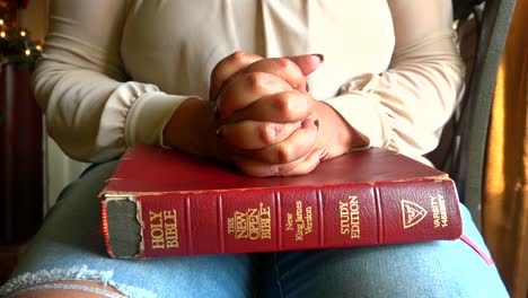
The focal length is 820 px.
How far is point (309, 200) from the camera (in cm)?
54.1
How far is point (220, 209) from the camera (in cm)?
53.5
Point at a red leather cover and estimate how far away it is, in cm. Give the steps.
Pixel: (280, 203)
Opposite edges: (104, 203), (456, 203)
Size in the image = 456 - 104 = 352 px
Actual size ≈ 23.5 cm
Distance from the camera = focal length · actual size / size in the image = 820 · 23.5 / 352 = 54.7 cm
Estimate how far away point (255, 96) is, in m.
0.581
